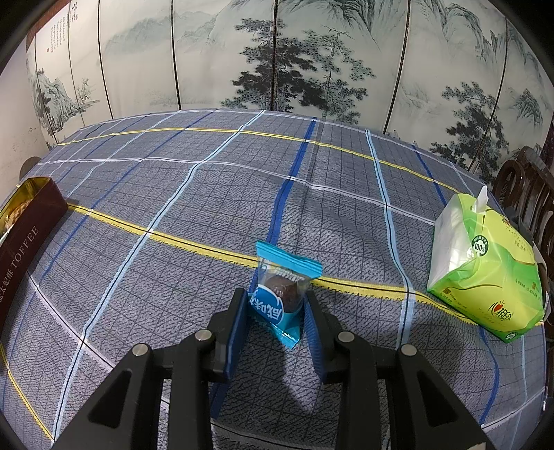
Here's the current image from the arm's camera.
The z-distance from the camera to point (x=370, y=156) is 27 centimeters.
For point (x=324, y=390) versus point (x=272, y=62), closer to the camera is point (x=324, y=390).
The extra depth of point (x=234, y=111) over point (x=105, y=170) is 14 centimeters.
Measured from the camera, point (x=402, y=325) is 11 centimeters away.
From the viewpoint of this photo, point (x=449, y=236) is 13 centimeters away.
